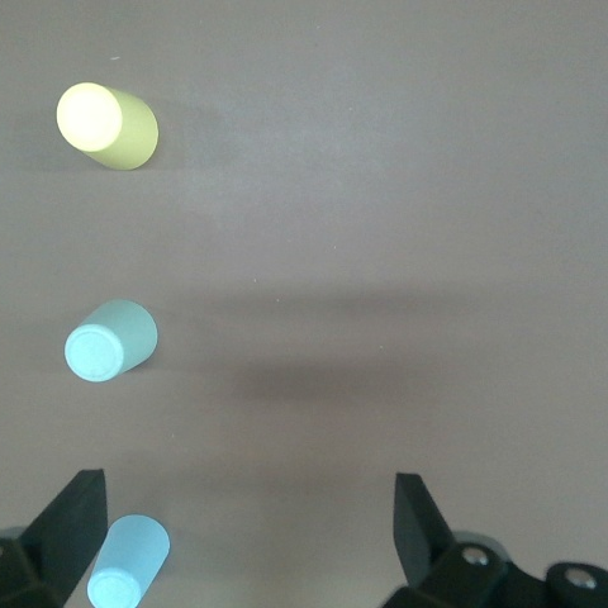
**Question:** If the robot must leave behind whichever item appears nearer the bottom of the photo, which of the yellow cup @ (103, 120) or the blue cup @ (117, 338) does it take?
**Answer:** The yellow cup

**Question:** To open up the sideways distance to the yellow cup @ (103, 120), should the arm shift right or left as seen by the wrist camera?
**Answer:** Right

